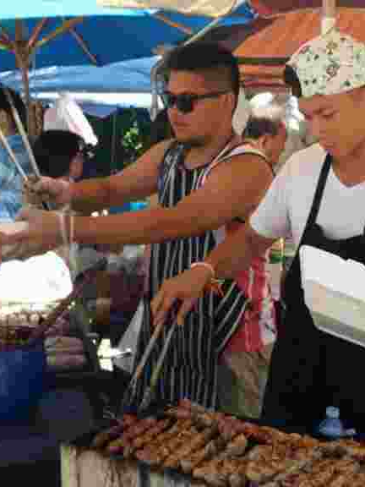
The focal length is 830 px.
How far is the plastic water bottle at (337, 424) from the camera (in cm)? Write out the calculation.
Edges: (317, 430), (355, 430)
Actual span ≈ 10.3 cm
Apparent span = 355 - 317 = 38 px
Depth = focal length × actual span / apparent span = 830 × 10.3 / 38 = 225.0 cm
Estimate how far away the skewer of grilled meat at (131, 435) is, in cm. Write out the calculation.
Edges: (105, 447), (157, 419)
Actual span ≈ 15.3 cm
Apparent span = √((157 - 105)² + (447 - 419)²) = 59 px
Depth = focal length × actual span / apparent span = 830 × 15.3 / 59 = 215.2 cm
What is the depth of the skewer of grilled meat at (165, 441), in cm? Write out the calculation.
Edges: (142, 436), (194, 436)
Actual span ≈ 13.1 cm
Apparent span = 194 - 142 = 52 px
Depth = focal length × actual span / apparent span = 830 × 13.1 / 52 = 209.1 cm
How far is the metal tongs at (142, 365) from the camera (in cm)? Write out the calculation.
Edges: (172, 319), (138, 412)
Actual span ≈ 29.6 cm
Apparent span = √((172 - 138)² + (412 - 319)²) = 99 px
Depth = focal length × actual span / apparent span = 830 × 29.6 / 99 = 248.2 cm
